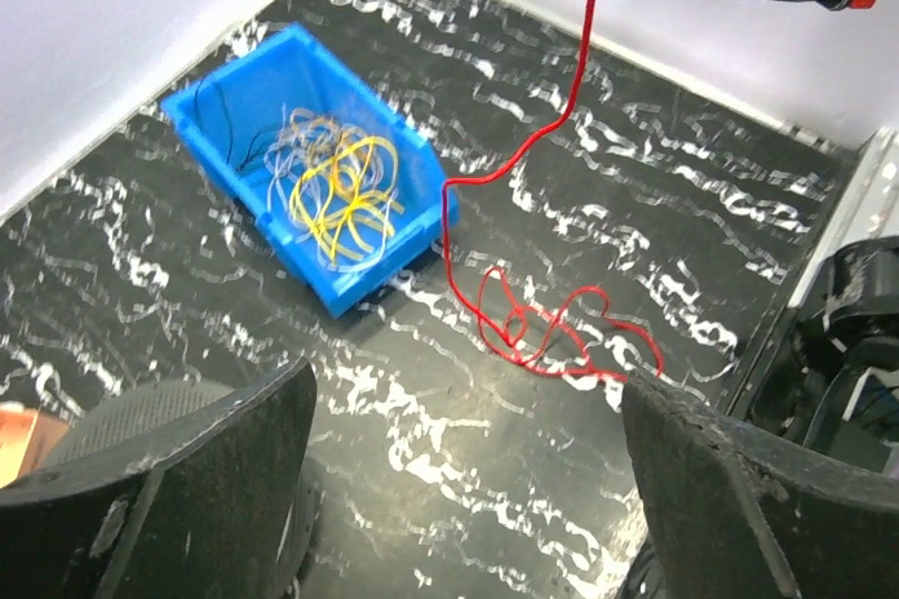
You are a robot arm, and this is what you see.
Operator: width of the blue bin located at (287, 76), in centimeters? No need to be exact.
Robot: About 15 centimeters.
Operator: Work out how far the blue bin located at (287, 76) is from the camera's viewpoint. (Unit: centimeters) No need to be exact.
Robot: About 56 centimeters.
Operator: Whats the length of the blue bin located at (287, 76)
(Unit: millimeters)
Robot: About 254 millimeters.
